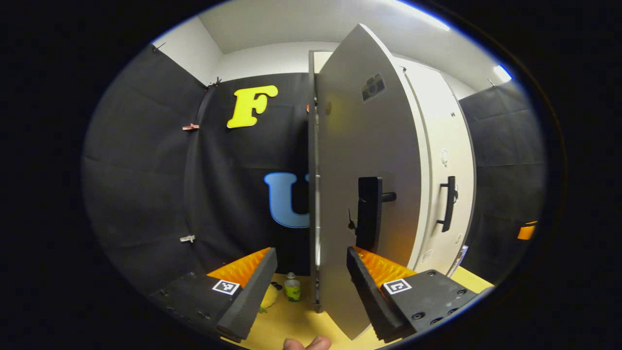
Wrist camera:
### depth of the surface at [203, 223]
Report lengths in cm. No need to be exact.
71

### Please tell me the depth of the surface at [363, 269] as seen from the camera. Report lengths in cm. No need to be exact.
9

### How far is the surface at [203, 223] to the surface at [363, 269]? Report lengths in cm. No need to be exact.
92

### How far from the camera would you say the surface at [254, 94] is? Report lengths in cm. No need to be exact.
76

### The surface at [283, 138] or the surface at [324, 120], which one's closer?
surface at [324, 120]

